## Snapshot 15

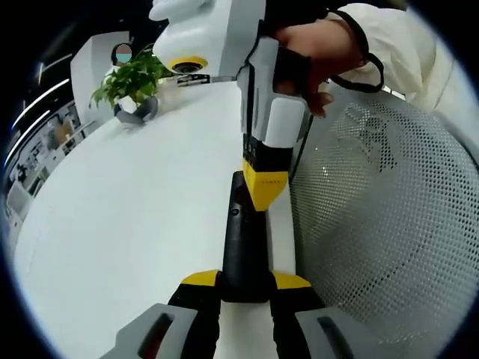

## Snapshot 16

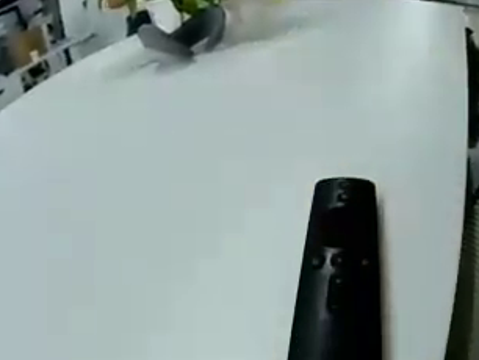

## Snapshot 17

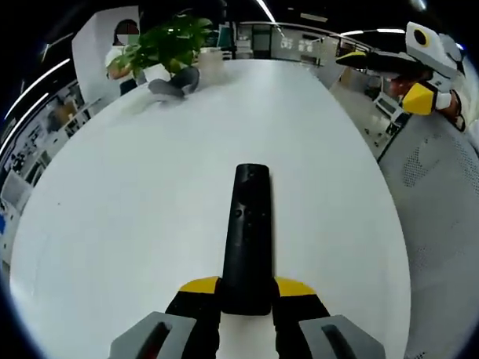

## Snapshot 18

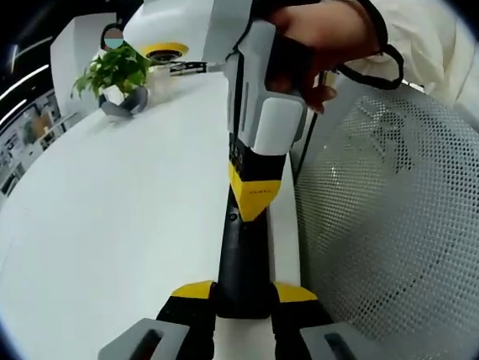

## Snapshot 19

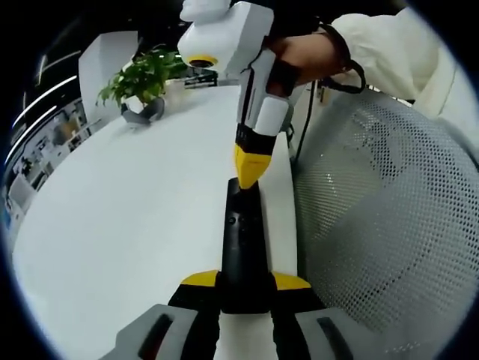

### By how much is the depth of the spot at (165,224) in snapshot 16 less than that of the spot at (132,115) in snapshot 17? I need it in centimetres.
19.5

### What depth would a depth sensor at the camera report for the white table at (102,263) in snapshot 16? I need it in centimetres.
20.3

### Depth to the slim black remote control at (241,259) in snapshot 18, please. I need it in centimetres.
12.0

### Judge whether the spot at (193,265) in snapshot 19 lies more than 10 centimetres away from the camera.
yes

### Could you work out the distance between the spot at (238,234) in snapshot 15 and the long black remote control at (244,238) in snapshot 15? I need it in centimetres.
0.7

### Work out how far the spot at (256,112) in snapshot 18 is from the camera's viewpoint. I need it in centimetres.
8.0

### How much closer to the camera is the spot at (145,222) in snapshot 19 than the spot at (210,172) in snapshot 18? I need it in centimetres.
6.3

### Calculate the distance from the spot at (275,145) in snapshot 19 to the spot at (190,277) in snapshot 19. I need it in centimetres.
26.8

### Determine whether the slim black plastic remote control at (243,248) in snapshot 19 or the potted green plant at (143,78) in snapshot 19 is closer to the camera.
slim black plastic remote control

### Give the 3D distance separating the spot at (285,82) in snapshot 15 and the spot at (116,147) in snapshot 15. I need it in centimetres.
47.6

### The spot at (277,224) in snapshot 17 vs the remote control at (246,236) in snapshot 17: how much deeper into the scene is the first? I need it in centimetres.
3.4

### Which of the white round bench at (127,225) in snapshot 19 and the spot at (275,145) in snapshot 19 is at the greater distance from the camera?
spot at (275,145) in snapshot 19

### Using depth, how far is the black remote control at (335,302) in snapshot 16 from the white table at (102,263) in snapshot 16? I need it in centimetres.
15.7

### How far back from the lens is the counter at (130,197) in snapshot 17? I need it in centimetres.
18.5

